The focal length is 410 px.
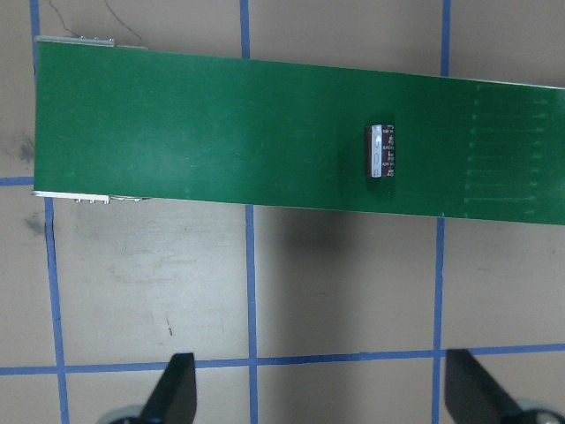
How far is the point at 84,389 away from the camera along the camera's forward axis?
1.699 ft

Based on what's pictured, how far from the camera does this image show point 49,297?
50.5 centimetres

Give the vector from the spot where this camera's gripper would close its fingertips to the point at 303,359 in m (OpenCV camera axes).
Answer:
(0.010, 0.133, 0.370)

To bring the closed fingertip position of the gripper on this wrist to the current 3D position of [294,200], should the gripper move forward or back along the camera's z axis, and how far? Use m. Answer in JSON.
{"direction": "forward", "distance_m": 0.279}

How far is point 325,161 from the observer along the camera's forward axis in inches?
17.29

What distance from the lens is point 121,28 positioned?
0.480 meters

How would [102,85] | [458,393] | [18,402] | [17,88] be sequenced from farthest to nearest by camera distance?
[18,402] → [17,88] → [102,85] → [458,393]

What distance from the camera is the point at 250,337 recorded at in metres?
0.523

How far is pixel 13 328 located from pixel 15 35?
1.158 feet

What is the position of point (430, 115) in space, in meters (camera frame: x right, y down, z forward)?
(0.156, -0.104, 0.443)

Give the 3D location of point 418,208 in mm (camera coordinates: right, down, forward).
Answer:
(146, -3, 450)

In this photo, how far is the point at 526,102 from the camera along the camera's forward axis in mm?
447

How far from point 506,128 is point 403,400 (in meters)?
0.366

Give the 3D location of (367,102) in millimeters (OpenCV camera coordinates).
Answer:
(87, -116, 438)

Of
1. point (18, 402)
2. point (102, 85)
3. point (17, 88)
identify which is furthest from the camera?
point (18, 402)

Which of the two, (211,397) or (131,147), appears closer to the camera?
(131,147)

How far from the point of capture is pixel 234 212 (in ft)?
1.666

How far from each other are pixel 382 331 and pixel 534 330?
20.7 centimetres

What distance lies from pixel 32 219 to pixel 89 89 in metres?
0.188

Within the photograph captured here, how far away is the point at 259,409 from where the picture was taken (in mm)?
533

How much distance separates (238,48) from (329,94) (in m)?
0.137

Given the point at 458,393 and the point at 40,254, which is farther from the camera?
the point at 40,254

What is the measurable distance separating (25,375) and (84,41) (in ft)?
1.353

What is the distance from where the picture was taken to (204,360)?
1.716 ft

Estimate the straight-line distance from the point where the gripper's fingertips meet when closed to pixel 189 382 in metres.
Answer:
0.050

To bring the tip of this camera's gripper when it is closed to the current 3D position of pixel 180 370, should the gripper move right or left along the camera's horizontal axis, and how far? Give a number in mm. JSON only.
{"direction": "left", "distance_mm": 46}

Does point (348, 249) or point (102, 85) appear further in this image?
point (348, 249)
